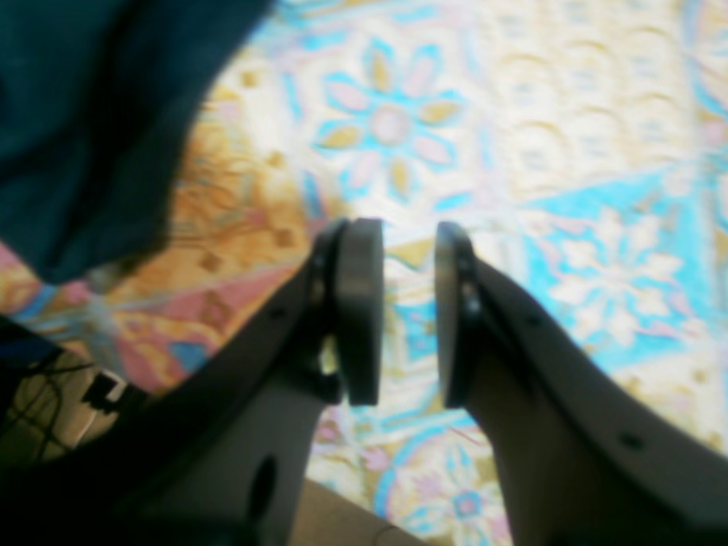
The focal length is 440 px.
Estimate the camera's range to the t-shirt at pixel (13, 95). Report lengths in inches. About 6.9 inches.
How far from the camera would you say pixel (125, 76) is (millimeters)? Roughly 177 millimeters from the viewpoint.
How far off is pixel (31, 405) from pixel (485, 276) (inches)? Close to 45.3 inches.
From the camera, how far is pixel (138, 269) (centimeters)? Approximately 19.2 centimeters.
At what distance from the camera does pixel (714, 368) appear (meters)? Somewhere near 0.198 meters.
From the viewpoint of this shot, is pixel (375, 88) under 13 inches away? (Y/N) Y
